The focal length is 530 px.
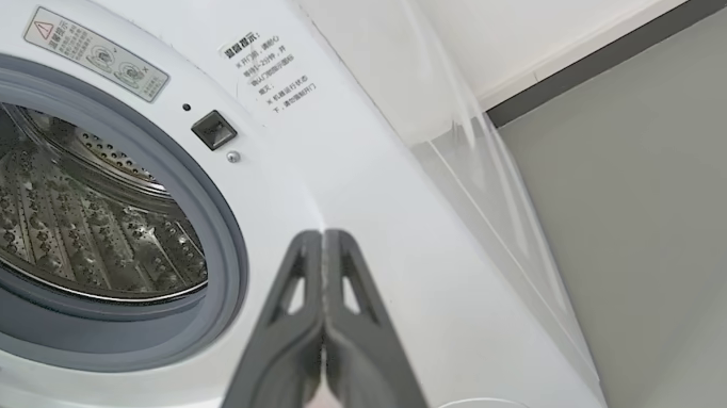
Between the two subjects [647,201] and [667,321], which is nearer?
[667,321]

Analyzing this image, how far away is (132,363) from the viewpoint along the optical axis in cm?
50.1

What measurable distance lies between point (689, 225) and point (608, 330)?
16.5 centimetres

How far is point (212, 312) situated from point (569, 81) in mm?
770

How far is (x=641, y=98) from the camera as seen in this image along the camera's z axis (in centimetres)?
84.3

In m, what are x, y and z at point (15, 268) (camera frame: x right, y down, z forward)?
(-0.388, 0.072, 0.542)

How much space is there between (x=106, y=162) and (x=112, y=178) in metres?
0.030

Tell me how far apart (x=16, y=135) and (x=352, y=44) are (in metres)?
0.674

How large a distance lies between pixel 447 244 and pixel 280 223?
0.121m

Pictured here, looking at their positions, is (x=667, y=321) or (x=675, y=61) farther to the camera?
(x=675, y=61)

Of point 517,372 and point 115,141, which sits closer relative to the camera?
point 115,141

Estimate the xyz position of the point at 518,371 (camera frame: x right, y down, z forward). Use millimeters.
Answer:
(135, 147, 468)

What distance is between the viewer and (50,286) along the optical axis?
56.1 cm

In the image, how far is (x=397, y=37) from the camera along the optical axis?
0.475 metres

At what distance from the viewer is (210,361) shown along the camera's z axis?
1.631 ft

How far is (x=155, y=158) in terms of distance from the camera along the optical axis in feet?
1.135

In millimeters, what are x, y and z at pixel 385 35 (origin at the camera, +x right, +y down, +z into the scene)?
(17, -138, 432)

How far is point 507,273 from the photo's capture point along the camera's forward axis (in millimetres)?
415

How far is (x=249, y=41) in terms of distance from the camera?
10.86 inches

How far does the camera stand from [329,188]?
33.7cm

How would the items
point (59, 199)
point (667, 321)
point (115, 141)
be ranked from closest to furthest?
point (115, 141)
point (667, 321)
point (59, 199)

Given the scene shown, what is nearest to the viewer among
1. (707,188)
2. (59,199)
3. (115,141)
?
(115,141)

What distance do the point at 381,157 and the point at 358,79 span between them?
2.00 inches
